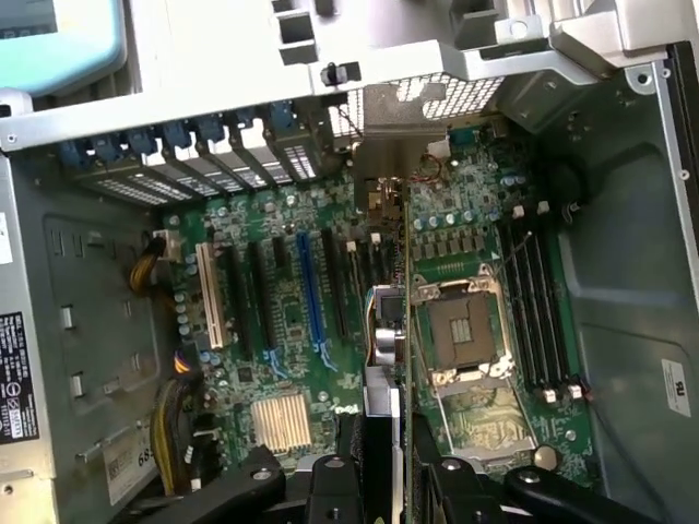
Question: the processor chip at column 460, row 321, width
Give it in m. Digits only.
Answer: 0.049

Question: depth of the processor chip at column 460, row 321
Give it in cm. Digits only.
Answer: 35.2

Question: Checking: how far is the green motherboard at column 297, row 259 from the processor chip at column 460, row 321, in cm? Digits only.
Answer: 14.4

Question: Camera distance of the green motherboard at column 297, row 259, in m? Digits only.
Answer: 0.359

